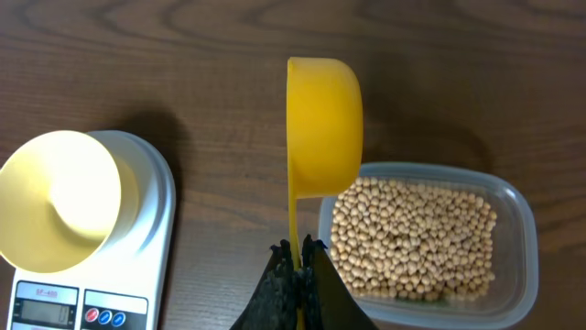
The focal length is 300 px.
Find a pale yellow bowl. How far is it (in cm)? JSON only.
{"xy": [59, 199], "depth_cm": 28.6}
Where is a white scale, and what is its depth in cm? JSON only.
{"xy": [154, 228], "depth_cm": 28.8}
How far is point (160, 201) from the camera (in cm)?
29.0
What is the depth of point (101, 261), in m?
0.290
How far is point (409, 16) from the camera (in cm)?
34.0
